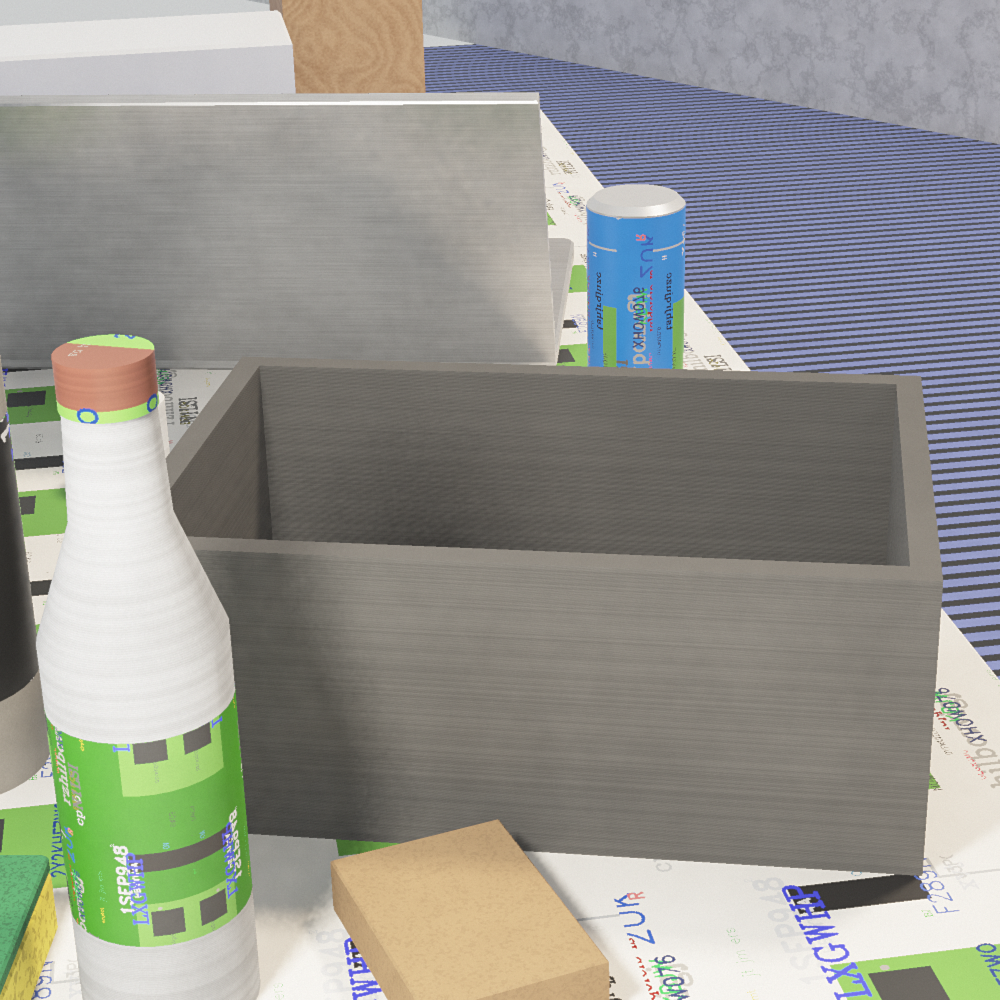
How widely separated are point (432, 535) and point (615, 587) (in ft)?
0.744

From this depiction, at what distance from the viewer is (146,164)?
1.114 m

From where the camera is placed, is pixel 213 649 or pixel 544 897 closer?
pixel 213 649

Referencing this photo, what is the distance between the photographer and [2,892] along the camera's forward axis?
70.5 cm

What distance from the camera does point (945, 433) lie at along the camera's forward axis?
288.4 centimetres

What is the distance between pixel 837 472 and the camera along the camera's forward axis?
89.9 centimetres

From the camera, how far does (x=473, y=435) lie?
917 mm

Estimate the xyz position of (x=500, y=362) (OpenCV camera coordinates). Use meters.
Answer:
(0.000, -0.083, 1.243)

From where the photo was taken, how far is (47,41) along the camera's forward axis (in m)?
2.146

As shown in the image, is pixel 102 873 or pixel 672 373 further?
pixel 672 373

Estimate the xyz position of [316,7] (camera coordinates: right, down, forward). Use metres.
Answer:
(-0.213, -0.573, 2.403)

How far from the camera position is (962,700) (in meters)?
0.871

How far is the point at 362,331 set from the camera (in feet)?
4.019

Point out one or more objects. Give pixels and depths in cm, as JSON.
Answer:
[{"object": "can", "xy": [635, 277], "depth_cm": 109.6}]

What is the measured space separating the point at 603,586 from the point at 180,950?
0.191 meters

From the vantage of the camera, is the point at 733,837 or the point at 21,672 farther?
the point at 21,672

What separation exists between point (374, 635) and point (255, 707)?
0.057 m

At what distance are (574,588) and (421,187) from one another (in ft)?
1.454
